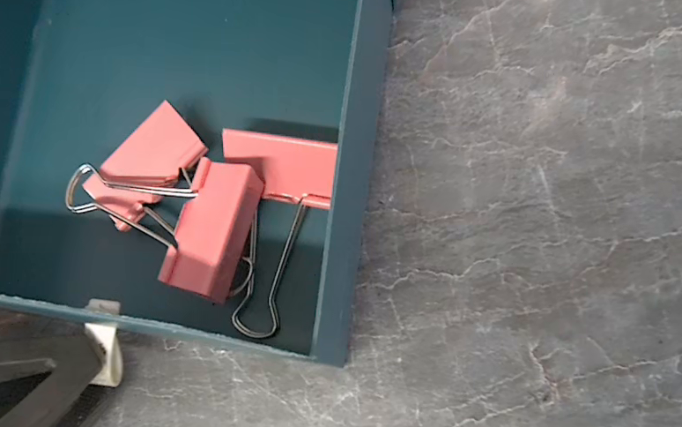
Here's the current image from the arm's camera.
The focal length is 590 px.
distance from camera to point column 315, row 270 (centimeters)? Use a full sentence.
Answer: From the lens, point column 315, row 270 is about 24.6 cm away.
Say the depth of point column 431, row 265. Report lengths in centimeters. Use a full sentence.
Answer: Measured from the camera, point column 431, row 265 is 23.9 cm away.
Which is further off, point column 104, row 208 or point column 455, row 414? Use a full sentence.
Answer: In this photo, of point column 104, row 208 and point column 455, row 414, the more distant one is point column 104, row 208.
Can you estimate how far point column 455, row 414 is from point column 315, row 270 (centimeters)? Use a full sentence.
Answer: Measured in 3D, the distance from point column 315, row 270 to point column 455, row 414 is 7.7 cm.
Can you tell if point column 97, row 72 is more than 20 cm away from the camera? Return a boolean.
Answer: true
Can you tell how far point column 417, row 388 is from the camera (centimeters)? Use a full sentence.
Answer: Point column 417, row 388 lies at roughly 22.5 cm from the camera.
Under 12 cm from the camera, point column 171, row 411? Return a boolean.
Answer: false
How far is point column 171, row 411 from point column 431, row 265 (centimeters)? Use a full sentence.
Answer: The estimated distance from point column 431, row 265 to point column 171, row 411 is 12.2 cm.
